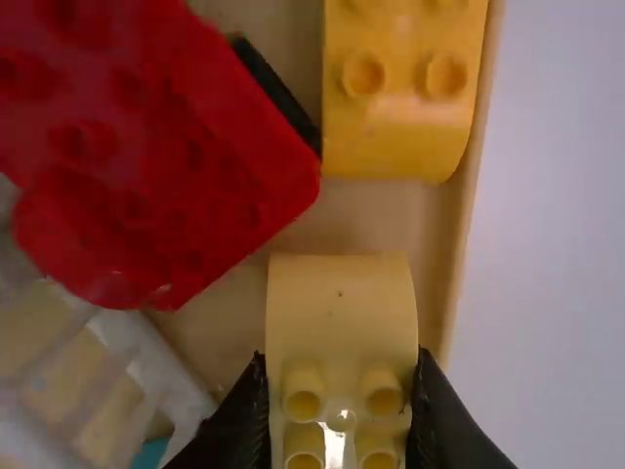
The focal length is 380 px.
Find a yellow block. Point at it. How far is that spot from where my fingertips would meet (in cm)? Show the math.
Where the fingertips would meet: pixel (322, 376), depth: about 9.5 cm
Yellow block: pixel (402, 58), depth: about 7.3 cm
Forward = object depth - fingertip depth = 7.3 - 9.5 = -2.2 cm
Right of the fingertips: about 1.5 cm
Down from the fingertips: about -6.9 cm
Total distance = sqrt(forward^2 + right^2 + down^2) = sqrt((-2.2)^2 + 1.5^2 + (-6.9)^2) = 7.4 cm
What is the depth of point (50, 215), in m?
0.073
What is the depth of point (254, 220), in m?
0.080
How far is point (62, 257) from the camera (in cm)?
7.5
